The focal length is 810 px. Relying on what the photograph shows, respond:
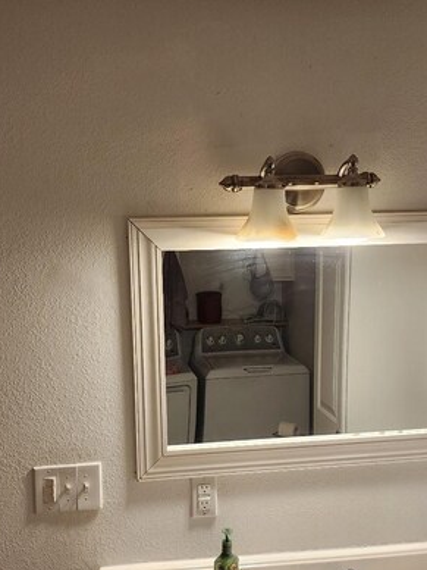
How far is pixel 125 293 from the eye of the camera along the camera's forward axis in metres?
2.04

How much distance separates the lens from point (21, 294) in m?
1.99

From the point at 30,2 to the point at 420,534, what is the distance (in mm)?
1739

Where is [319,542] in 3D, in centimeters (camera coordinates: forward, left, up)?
(222, -29, -71)

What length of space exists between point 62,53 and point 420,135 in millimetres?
938

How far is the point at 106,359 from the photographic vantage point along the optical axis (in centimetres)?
205

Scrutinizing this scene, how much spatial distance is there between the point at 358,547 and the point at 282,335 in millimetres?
643

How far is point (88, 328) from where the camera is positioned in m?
2.03

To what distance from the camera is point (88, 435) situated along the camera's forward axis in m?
2.06

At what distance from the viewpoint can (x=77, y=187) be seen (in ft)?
6.53

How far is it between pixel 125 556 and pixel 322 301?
85 cm

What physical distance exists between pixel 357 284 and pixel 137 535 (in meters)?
0.89

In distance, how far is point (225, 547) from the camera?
206cm

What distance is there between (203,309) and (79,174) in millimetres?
456

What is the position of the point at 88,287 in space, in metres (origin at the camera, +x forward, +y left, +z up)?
(2.02, 0.31, -0.01)

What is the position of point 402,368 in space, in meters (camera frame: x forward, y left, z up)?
(2.25, -0.52, -0.23)

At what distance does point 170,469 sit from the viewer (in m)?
2.09

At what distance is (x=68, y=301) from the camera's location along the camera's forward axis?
2014 millimetres
